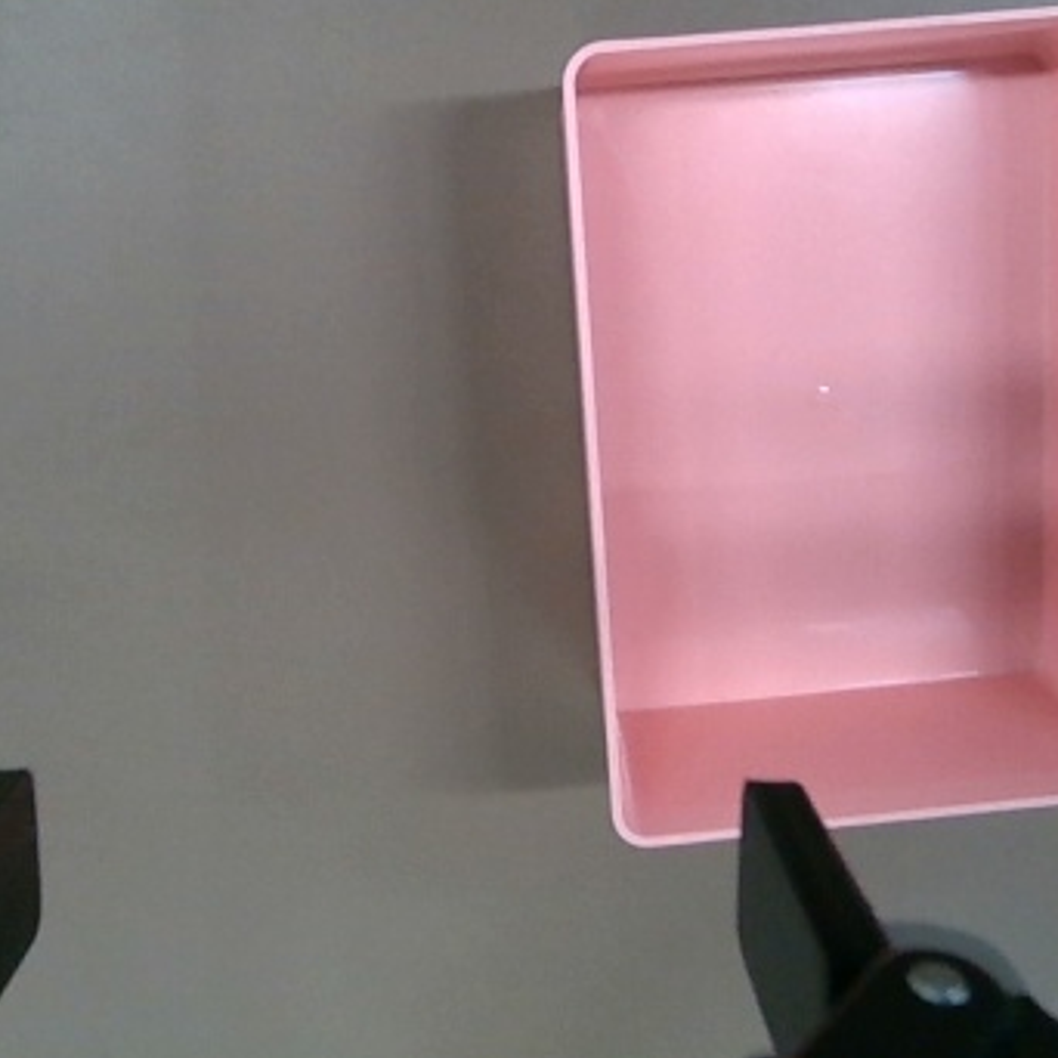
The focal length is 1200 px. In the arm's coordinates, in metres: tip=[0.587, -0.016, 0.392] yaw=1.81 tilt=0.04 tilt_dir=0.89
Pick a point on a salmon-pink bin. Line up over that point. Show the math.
Salmon-pink bin: pixel (886, 255)
Going straight down, the gripper lands at: (425, 371)
Offset right in the image ~ 0.213 m
Offset up in the image ~ 0.050 m
Image right, in the arm's axes = (cos(yaw), sin(yaw)) = (cos(1.81), sin(1.81)) = (-0.237, 0.972)
Image up, in the arm's axes = (-sin(yaw), cos(yaw)) = (-0.972, -0.237)
Move = offset right * image right + offset up * image up = 0.213 * (-0.237, 0.972) + 0.050 * (-0.972, -0.237) = (-0.099, 0.195) m
Target = tip + move = (0.587, -0.016) + (-0.099, 0.195) = (0.488, 0.179) m
Distance to move = sqrt((-0.099)**2 + 0.195**2) = 0.219 m
Already lined up (within 0.02 m)? 0.219 >= 0.02, so no
